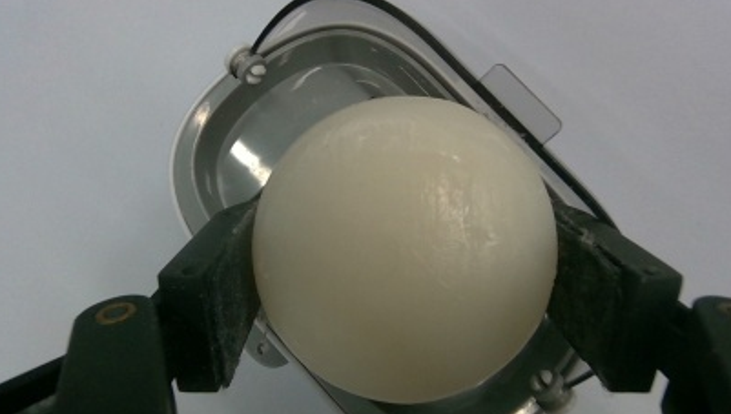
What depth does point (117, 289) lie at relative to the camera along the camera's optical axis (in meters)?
0.160

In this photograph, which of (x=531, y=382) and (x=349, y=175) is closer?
(x=349, y=175)

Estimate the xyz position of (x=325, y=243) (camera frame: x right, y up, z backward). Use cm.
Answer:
(-0.7, -0.7, -7.1)

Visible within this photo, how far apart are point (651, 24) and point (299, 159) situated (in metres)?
0.153

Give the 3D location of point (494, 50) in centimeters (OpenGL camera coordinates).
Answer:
(5.0, 6.1, -15.2)

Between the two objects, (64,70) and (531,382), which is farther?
(64,70)

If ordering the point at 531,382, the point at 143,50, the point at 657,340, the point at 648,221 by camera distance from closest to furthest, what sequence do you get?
the point at 657,340 → the point at 531,382 → the point at 648,221 → the point at 143,50

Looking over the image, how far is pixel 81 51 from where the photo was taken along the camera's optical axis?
0.548ft

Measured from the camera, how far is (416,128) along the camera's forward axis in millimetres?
71

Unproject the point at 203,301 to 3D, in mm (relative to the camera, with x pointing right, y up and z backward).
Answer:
(-27, -16, -65)

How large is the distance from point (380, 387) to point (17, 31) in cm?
21.1

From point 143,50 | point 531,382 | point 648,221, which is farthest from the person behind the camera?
point 143,50

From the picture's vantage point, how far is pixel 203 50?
0.533ft

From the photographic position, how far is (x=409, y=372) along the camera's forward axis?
2.88 inches

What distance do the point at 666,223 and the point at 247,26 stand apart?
0.179m

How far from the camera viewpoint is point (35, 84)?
0.168 m

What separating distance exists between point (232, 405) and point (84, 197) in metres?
0.104

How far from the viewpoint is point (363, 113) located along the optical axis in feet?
0.242

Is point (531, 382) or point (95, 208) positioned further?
point (95, 208)

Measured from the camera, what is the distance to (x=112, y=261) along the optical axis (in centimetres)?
16.1

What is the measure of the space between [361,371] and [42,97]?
18.3 cm

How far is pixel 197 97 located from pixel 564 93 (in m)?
0.144

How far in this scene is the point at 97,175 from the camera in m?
0.163
